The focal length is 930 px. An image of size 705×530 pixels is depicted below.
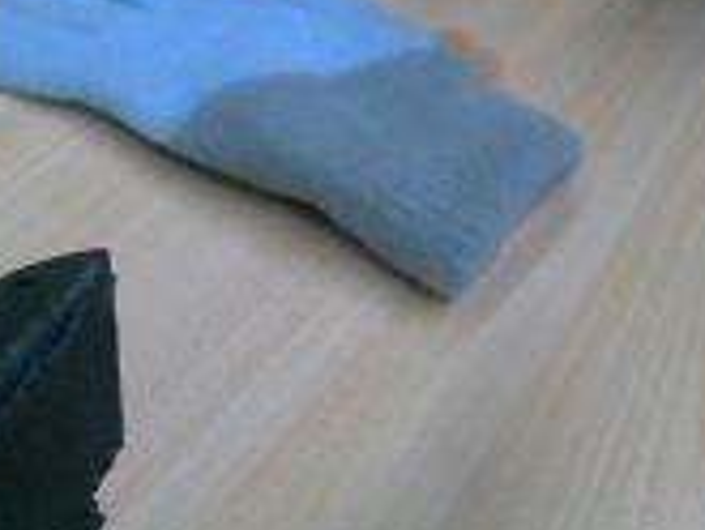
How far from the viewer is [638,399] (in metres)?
0.18

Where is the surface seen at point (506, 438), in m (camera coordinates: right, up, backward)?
(0.028, -0.031, -0.166)

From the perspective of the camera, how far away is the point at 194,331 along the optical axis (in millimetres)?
168

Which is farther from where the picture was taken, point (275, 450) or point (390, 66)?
point (390, 66)

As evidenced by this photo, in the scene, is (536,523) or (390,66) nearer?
(536,523)

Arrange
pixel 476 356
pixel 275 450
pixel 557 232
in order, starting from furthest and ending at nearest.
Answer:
pixel 557 232 > pixel 476 356 > pixel 275 450

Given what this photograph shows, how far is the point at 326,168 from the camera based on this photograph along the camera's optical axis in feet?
0.58

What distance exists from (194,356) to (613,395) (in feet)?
0.26

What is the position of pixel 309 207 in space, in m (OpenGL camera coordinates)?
(-0.009, 0.012, -0.191)

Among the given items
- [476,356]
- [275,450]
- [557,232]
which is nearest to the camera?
[275,450]

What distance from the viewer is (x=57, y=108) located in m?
0.20

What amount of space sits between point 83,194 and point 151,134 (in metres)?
0.02

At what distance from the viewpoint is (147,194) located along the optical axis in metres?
0.18

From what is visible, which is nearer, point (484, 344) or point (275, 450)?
point (275, 450)

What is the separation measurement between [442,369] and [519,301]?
0.03 meters

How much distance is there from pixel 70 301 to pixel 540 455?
104 mm

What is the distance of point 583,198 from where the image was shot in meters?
0.21

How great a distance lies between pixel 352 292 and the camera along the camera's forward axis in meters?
0.18

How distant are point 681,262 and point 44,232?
0.437ft

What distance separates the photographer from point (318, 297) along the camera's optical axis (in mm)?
178

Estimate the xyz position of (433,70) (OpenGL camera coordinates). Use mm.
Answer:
(18, 43, -206)

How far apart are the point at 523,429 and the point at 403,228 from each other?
4.3cm

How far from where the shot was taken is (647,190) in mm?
216
